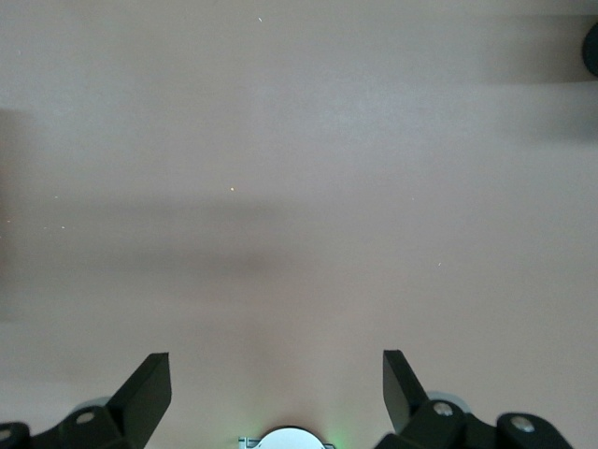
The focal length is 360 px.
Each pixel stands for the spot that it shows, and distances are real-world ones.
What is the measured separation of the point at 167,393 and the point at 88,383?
28.55 inches

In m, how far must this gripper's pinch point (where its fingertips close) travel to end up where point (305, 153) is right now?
0.485

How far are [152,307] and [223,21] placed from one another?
516 millimetres

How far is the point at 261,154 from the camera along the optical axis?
0.615 m

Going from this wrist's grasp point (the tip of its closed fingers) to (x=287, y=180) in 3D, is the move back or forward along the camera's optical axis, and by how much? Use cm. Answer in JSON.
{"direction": "forward", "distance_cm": 46.0}

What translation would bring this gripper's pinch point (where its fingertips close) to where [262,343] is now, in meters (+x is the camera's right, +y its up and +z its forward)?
(-0.064, -0.165, 0.527)

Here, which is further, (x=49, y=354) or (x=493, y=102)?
(x=49, y=354)

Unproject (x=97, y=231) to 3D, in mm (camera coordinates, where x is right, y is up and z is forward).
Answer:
(-368, -10, 650)

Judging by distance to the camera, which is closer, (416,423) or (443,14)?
(416,423)

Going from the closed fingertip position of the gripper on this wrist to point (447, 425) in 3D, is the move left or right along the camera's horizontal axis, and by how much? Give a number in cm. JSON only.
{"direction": "right", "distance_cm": 5.0}

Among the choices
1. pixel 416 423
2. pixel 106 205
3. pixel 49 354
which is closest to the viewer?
pixel 416 423

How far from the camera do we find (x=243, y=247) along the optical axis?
650 mm

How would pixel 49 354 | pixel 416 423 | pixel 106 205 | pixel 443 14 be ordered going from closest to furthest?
pixel 416 423 → pixel 443 14 → pixel 106 205 → pixel 49 354

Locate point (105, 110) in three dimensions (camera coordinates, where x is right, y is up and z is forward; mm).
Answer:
(-331, 194, 604)

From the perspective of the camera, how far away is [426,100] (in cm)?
59.1

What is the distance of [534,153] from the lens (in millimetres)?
606

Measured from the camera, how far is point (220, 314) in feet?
2.229

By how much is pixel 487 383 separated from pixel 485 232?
30.6 cm

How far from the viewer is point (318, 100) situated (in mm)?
595

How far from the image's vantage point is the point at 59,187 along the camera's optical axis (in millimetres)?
633

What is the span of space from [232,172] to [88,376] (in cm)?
50.6

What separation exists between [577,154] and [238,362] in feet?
2.329

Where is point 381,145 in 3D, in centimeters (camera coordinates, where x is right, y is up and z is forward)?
(13.5, 13.5, 60.8)

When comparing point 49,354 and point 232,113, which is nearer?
point 232,113

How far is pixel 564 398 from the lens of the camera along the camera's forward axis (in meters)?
0.703

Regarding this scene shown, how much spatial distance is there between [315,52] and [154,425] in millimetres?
574

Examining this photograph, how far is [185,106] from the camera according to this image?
600 mm
